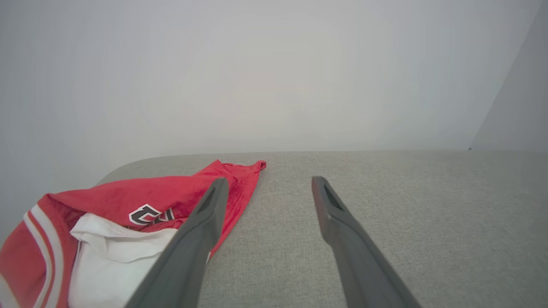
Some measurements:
**Distance of the garment at (128,205) from the lens? Use m. Answer in JSON.**
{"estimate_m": 0.208}

**Verify: the point at (419,195) has smaller depth from the camera than the point at (93,261). Answer in JSON.**
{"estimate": false}

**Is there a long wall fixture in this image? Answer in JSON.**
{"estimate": false}

